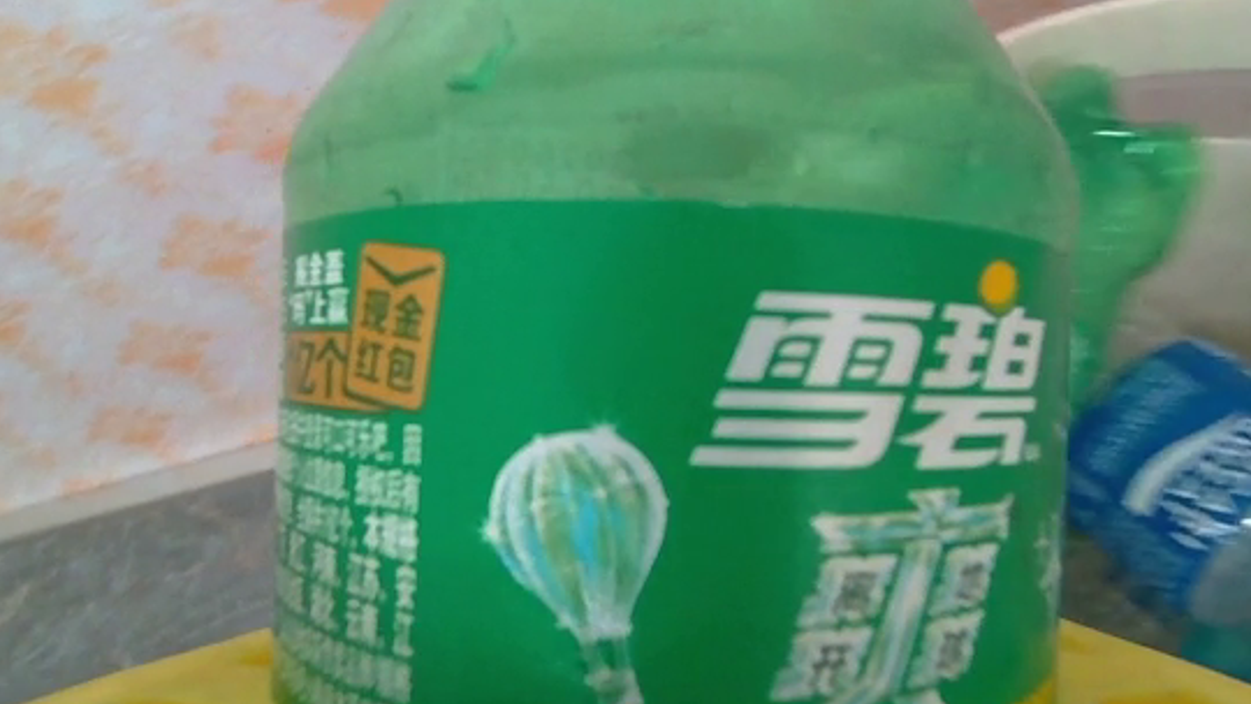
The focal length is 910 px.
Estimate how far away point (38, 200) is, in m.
0.441
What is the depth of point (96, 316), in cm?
51.1
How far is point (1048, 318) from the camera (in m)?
0.064
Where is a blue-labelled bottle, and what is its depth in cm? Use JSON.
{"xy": [1212, 478], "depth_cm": 21.8}
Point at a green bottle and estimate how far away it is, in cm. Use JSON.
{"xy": [668, 455], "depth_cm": 5.4}
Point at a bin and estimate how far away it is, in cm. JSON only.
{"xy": [1201, 22], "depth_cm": 24.5}
